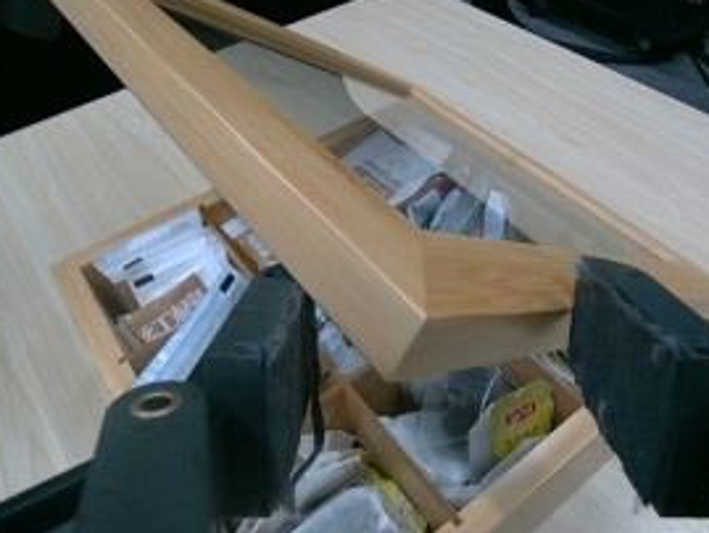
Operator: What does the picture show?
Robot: A dark gripper is near the raised, framed clear lid of a divided wooden box holding tea bags and sachets on a pale wood-grain table.
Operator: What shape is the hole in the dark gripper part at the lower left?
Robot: It looks round, appearing as an oval from this angle.
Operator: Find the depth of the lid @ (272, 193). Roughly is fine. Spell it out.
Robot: nine centimetres
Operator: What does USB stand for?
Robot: Universal Serial Bus
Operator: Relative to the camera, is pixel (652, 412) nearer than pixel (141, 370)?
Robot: yep
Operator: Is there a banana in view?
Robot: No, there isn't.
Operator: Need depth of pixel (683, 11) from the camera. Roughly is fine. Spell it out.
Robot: one hundred fifty-two centimetres
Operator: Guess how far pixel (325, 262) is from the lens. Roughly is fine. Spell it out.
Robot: eight centimetres
